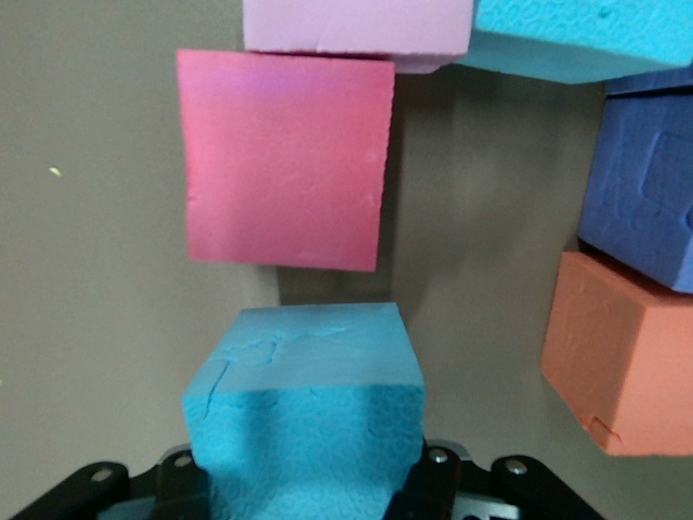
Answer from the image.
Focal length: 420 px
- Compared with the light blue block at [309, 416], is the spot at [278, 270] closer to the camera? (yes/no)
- no
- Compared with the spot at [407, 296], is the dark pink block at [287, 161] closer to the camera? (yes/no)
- yes
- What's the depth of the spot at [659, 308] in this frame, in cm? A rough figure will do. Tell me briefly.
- Measured from the camera, the spot at [659, 308] is 14 cm away.
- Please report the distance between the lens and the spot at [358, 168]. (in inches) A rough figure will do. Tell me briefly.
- Seen from the camera, the spot at [358, 168] lies at a depth of 5 in.
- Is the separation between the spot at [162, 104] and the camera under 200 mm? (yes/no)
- yes
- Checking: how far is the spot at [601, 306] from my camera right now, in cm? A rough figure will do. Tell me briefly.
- Along the camera's viewing axis, the spot at [601, 306] is 16 cm out.
